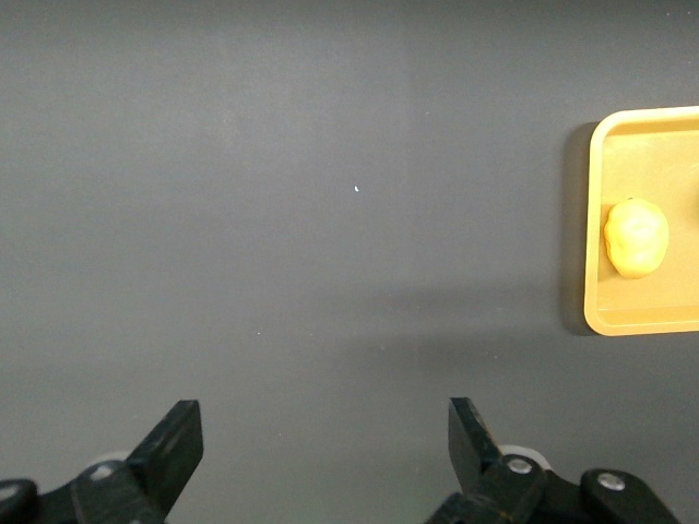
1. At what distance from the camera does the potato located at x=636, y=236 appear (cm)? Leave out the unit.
45.8
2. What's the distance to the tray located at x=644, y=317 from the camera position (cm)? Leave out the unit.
52.0
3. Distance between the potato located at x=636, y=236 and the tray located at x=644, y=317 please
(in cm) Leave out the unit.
12.5
